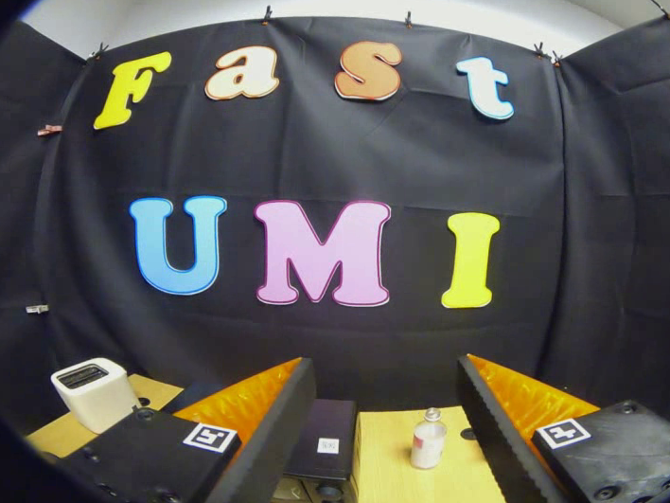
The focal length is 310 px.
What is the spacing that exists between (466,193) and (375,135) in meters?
0.32

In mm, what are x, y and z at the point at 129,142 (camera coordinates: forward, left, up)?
(804, 707, 391)

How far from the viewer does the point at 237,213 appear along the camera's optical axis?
827mm

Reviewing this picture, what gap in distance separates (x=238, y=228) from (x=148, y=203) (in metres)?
0.33

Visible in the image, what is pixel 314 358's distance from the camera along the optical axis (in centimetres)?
85.1

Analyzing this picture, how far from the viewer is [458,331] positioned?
2.763 ft

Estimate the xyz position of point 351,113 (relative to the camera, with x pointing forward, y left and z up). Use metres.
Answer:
(0.801, -0.035, 0.449)

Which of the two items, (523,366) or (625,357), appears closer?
(625,357)

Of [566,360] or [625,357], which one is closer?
[625,357]

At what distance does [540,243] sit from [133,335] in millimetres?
1389

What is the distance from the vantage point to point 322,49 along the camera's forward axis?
30.53 inches

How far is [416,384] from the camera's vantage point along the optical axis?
0.85 m

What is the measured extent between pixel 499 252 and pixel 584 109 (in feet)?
2.25

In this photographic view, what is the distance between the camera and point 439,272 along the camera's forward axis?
2.731 feet

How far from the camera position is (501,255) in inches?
32.66

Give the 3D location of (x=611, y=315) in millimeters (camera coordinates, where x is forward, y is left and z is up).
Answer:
(647, -828, -247)

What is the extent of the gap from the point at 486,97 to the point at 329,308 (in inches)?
35.32

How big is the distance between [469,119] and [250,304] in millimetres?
905

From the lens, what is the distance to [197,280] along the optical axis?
2.771 ft

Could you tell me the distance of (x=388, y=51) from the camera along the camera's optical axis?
0.78 metres
